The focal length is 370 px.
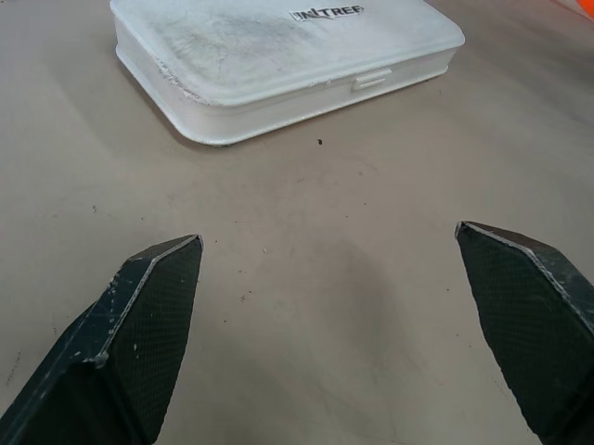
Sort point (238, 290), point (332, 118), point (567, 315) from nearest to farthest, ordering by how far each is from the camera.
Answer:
point (567, 315) < point (238, 290) < point (332, 118)

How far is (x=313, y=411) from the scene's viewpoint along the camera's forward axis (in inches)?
4.38

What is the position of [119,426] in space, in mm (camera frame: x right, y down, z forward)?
(-30, 35, 62)

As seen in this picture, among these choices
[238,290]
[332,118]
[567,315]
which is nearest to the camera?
[567,315]

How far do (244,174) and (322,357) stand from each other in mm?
83

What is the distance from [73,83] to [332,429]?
182 mm

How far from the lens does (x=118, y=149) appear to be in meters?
0.153

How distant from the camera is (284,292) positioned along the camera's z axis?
13.2 cm

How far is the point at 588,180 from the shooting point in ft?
0.694

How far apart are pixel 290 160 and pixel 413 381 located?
0.344 feet

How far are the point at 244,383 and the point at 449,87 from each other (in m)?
0.226

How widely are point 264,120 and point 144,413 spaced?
5.07 inches

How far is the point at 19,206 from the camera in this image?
128 millimetres

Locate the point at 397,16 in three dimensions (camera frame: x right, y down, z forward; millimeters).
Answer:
(61, -125, 218)

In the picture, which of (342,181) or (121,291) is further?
(342,181)

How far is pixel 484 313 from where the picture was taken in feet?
0.284

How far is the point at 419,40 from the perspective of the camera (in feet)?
0.679

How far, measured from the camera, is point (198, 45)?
15.4 centimetres

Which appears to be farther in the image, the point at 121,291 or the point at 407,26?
the point at 407,26

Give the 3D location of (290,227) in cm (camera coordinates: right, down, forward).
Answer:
(-0.2, 0.1, 14.9)

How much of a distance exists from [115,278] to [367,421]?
0.087 metres

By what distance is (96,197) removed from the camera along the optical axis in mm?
138
